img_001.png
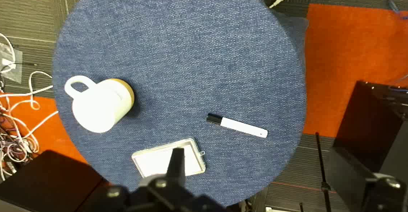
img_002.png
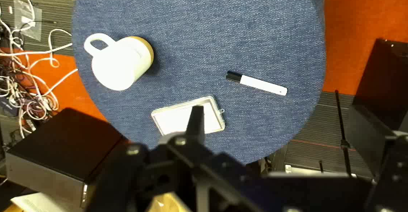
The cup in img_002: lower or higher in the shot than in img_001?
higher
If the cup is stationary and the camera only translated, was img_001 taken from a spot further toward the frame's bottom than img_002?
no
